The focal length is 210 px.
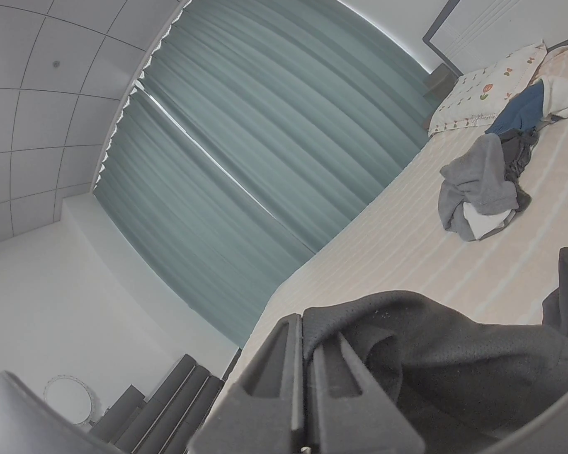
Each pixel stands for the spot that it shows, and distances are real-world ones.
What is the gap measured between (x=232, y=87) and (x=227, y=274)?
175.5cm

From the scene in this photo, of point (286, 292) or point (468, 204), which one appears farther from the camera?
point (286, 292)

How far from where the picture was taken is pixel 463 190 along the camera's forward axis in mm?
381

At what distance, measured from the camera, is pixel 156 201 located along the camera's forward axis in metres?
2.127

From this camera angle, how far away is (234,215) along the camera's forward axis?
1918 millimetres

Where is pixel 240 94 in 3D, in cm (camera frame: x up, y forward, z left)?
(107.9, 155.9, 37.6)

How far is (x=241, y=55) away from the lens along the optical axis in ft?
4.752

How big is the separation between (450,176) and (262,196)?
1.503 metres

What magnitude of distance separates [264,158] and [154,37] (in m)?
1.785

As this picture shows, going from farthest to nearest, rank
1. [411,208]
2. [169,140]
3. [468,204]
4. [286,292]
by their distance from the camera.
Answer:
[169,140] > [286,292] > [411,208] > [468,204]

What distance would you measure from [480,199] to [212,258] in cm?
216.9

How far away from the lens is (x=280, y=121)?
1.560 metres

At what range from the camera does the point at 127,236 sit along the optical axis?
7.999 feet

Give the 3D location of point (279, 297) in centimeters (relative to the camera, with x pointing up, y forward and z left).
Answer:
(-47.1, 141.3, 3.4)

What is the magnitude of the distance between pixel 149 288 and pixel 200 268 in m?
0.744

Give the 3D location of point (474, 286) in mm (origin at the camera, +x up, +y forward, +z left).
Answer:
(-117, 299, -341)

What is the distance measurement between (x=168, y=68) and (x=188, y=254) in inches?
75.31

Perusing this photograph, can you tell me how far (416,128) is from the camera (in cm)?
133.5

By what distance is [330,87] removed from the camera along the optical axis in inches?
54.52

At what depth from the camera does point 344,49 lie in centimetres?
126.5

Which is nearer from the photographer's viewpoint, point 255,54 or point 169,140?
point 255,54

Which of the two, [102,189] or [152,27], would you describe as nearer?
[152,27]

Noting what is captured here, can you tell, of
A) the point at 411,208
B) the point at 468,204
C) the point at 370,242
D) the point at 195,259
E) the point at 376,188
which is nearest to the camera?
the point at 468,204
